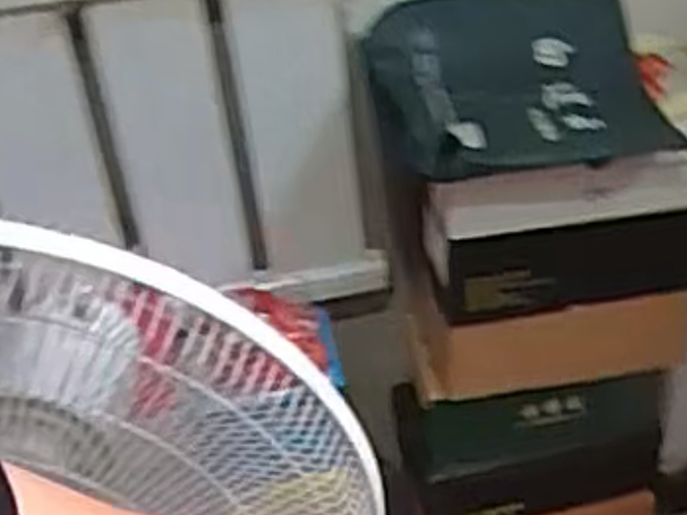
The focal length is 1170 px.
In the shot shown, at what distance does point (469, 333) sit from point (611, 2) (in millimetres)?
447

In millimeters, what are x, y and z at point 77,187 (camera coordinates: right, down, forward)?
(-288, -78, 1366)

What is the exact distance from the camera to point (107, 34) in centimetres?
129.1

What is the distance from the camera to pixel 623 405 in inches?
58.99

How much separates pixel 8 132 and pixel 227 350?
0.678 m

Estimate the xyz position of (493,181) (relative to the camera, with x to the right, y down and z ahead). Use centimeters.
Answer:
(16.1, -8.2, 125.4)

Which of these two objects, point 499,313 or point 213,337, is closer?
point 213,337

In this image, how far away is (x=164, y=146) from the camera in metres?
1.365

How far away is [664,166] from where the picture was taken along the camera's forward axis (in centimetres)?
128.7

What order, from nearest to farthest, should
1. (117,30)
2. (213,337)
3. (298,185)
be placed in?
(213,337)
(117,30)
(298,185)

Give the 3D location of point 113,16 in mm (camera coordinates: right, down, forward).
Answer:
(-235, -252, 1279)

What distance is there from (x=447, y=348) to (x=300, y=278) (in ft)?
0.698

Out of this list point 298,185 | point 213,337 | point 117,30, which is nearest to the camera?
point 213,337

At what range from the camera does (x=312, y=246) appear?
146.5 cm

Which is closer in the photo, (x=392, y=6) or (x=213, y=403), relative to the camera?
(x=213, y=403)

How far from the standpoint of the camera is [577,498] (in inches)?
61.87

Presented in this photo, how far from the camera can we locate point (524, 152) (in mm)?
1255

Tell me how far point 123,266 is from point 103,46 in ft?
2.119

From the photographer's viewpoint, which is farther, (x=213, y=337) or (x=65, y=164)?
(x=65, y=164)

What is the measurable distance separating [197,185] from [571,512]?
671 millimetres

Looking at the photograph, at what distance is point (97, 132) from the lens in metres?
1.362

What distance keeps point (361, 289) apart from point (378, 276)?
32 millimetres

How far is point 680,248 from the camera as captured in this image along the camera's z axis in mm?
1375
